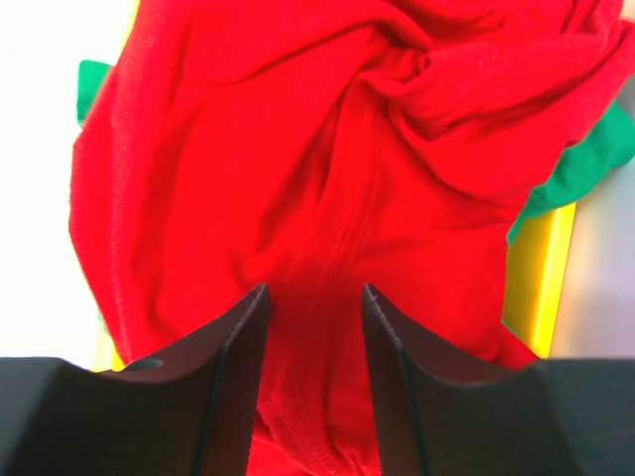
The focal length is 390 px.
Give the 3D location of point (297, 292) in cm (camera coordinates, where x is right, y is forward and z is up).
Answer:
(-0.8, 14.9, -1.9)

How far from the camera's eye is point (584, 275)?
204mm

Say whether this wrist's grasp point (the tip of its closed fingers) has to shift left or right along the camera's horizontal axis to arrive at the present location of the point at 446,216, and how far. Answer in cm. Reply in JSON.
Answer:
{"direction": "right", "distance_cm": 5.6}

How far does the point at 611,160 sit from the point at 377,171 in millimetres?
115

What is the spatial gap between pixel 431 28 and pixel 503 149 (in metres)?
0.06

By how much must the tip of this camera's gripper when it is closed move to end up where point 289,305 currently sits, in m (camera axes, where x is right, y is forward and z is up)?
(-0.010, 0.000, -0.005)

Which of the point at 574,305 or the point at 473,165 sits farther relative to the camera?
the point at 574,305

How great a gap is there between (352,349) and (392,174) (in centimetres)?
7.3

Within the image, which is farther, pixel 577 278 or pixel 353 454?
pixel 577 278

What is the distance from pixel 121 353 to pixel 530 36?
0.683ft

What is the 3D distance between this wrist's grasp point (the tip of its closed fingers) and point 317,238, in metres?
0.02

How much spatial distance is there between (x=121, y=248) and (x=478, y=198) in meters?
0.14

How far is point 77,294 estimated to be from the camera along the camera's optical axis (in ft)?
0.86

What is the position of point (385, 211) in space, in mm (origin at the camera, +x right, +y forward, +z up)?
(27, 158, 12)

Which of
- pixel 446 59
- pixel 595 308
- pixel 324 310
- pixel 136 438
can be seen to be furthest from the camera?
pixel 595 308

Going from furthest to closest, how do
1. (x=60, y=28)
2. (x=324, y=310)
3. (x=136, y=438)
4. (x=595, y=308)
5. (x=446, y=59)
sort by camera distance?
1. (x=60, y=28)
2. (x=595, y=308)
3. (x=324, y=310)
4. (x=446, y=59)
5. (x=136, y=438)

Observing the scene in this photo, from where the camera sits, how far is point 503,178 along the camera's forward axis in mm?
150

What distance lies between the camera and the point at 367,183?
152mm

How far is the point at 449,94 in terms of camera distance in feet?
0.44

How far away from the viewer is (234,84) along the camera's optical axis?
0.14 m

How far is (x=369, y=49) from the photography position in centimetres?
14.4

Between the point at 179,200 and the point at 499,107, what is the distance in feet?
0.40

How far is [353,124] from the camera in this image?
150 millimetres

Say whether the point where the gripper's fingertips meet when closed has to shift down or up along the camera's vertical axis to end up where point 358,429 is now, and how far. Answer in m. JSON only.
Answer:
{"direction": "down", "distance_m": 0.058}

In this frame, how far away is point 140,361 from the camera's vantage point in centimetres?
7.8

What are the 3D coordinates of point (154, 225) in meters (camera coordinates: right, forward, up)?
(-0.060, 0.143, 0.006)

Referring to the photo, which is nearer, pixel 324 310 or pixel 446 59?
pixel 446 59
